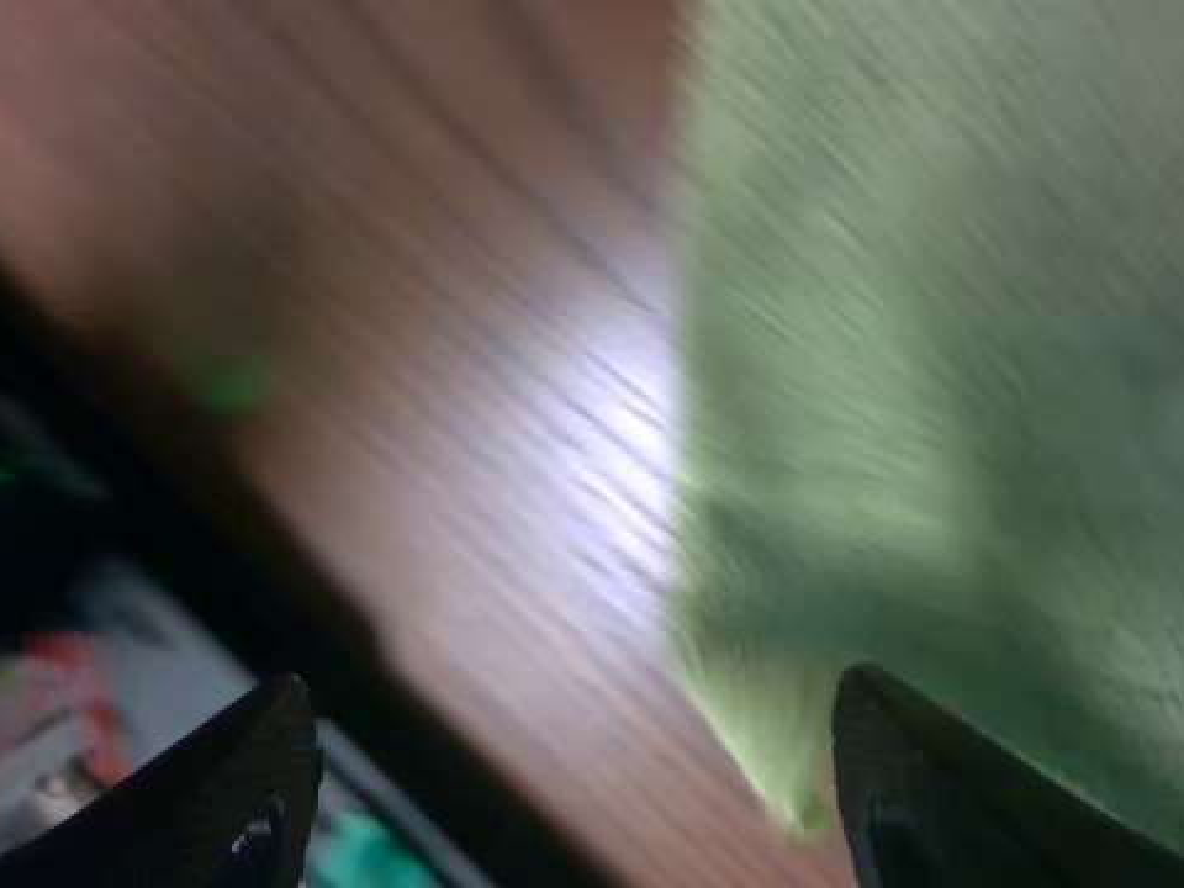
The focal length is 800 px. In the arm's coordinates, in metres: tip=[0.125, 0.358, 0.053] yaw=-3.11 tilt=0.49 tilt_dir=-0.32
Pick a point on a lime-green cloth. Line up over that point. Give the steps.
Lime-green cloth: pixel (1019, 193)
Going straight down, the gripper lands at: (716, 546)
Gap right in the image ~ 0.042 m
Gap up in the image ~ 0.063 m
Image right, in the arm's axes = (cos(yaw), sin(yaw)) = (cos(-3.11), sin(-3.11)) = (-1.000, -0.032)
Image up, in the arm's axes = (-sin(yaw), cos(yaw)) = (0.032, -1.000)
Move = gap right * image right + gap up * image up = 0.042 * (-1.000, -0.032) + 0.063 * (0.032, -1.000) = (-0.040, -0.064) m
Target = tip + move = (0.125, 0.358) + (-0.040, -0.064) = (0.085, 0.294) m
Length of the move = sqrt((-0.040)**2 + (-0.064)**2) = 0.075 m
Lined up before the move (within 0.02 m)? 0.075 >= 0.02, so no
